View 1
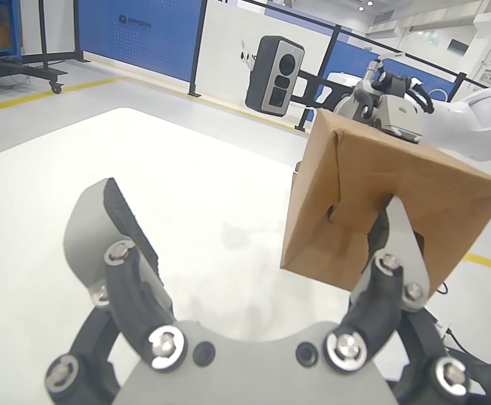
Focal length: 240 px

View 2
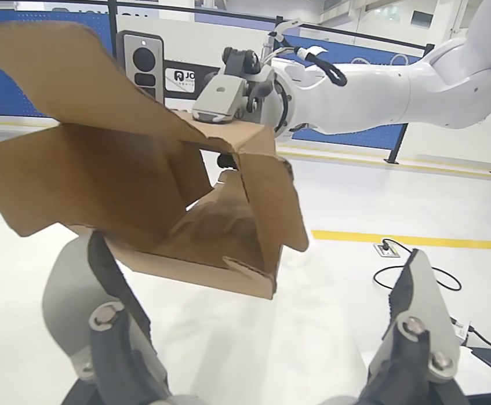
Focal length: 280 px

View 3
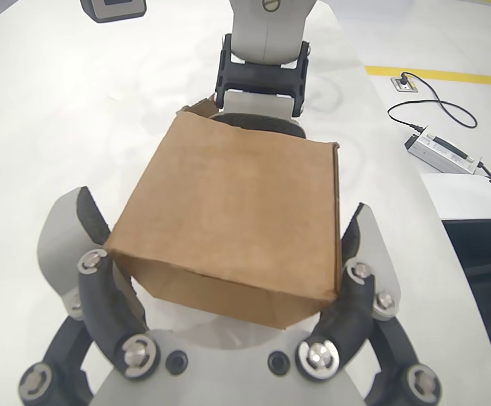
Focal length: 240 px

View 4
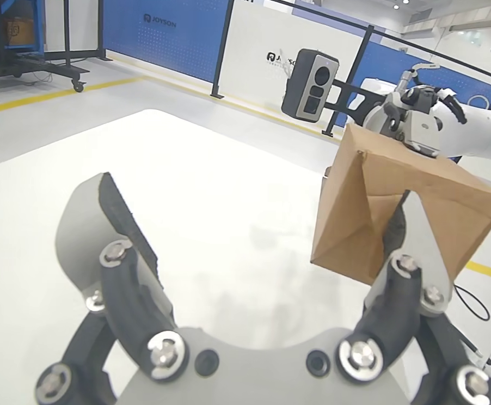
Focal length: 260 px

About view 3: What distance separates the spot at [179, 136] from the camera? approx. 0.12 m
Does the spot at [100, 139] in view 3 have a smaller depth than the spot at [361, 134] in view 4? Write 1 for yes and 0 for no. 0
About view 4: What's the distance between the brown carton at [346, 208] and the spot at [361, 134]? approx. 0.05 m
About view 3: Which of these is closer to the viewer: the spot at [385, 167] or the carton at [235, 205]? the carton at [235, 205]
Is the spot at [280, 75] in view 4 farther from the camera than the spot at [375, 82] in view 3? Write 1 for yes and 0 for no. 1
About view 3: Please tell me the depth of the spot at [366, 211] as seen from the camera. approx. 0.11 m
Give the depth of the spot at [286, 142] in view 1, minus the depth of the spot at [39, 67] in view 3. 2.28 m
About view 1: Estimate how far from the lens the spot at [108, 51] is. approx. 2.88 m
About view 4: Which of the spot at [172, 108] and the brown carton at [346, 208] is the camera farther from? the spot at [172, 108]
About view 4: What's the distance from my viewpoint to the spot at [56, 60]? approx. 2.56 m
